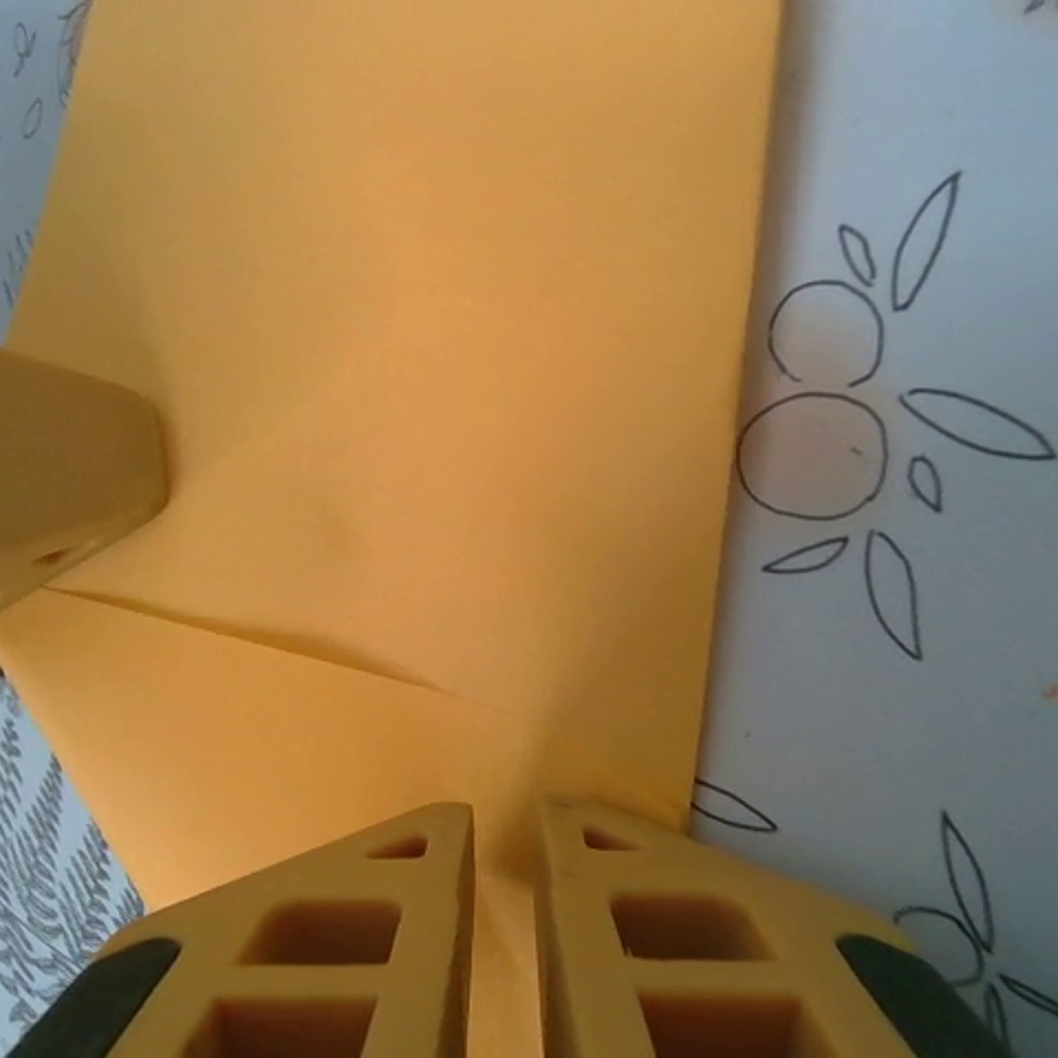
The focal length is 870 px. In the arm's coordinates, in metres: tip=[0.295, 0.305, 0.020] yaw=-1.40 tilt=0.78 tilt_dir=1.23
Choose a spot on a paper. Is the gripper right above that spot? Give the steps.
Paper: pixel (433, 331)
Spot straight below the gripper: (516, 837)
Error right in the picture ≈ -0.011 m
Error up in the picture ≈ 0.055 m
Picture right, in the arm's axes = (cos(yaw), sin(yaw)) = (cos(-1.40), sin(-1.40)) = (0.170, -0.985)
Picture up, in the arm's axes = (-sin(yaw), cos(yaw)) = (0.985, 0.170)
Move = error right × picture right + error up × picture up = -0.011 × (0.170, -0.985) + 0.055 × (0.985, 0.170) = (0.052, 0.020) m
New position = tip + move = (0.295, 0.305) + (0.052, 0.020) = (0.347, 0.325) m
Distance to move = √(0.052² + 0.020²) = 0.056 m
Lined up (within 0.02 m)? 0.056 ≥ 0.02, so no
